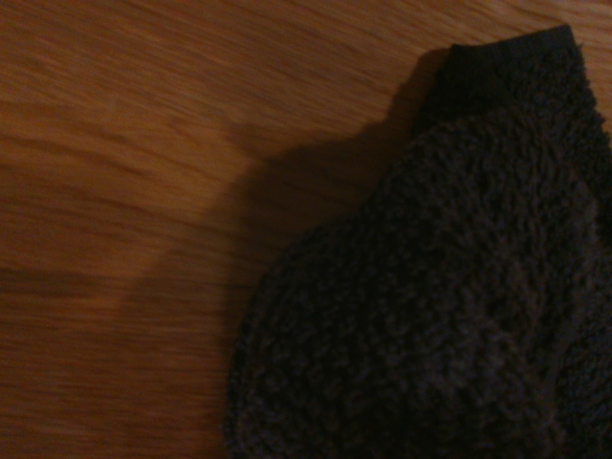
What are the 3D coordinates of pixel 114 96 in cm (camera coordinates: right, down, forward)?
(-5.5, -3.7, 16.6)

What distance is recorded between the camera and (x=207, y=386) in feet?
0.54

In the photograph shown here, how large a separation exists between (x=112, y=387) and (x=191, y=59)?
9.6 centimetres

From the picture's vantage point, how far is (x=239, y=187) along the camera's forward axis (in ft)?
0.55

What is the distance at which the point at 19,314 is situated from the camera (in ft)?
0.53

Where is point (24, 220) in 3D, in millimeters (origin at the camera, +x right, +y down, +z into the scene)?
(-79, -1, 163)

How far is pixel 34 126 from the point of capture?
165 mm

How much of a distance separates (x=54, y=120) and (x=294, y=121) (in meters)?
0.07

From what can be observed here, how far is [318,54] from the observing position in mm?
171

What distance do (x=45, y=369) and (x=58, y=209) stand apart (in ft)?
0.14

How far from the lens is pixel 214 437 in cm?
16.5

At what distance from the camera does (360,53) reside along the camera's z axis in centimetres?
17.2

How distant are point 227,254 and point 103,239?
0.114 ft

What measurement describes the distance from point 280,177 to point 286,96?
0.079 feet

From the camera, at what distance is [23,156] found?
164 mm

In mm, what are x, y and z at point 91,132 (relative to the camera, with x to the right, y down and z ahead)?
(-61, -26, 165)

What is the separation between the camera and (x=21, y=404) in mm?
161
